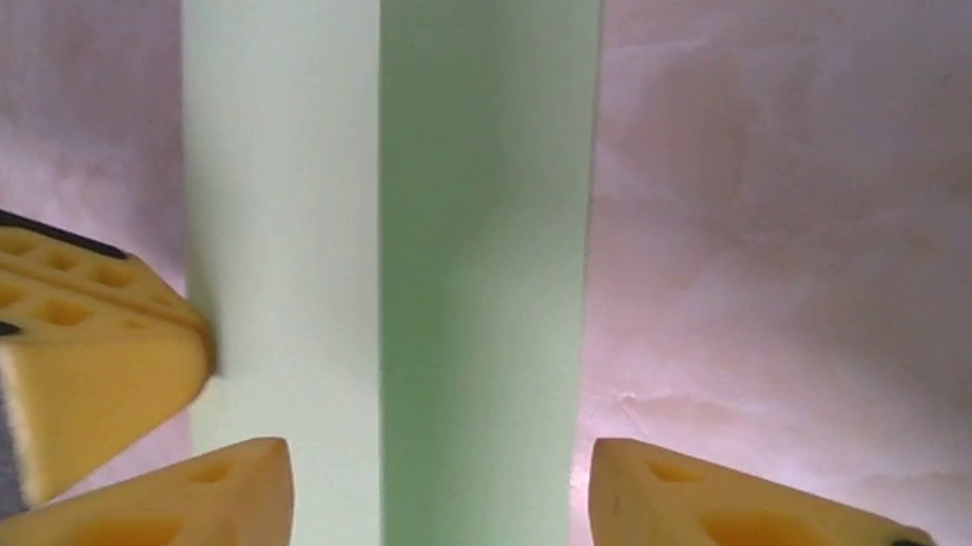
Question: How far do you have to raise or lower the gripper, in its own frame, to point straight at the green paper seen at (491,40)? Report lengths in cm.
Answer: up 4 centimetres

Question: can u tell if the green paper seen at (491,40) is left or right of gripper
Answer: right

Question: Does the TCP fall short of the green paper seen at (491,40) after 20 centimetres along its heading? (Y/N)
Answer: N

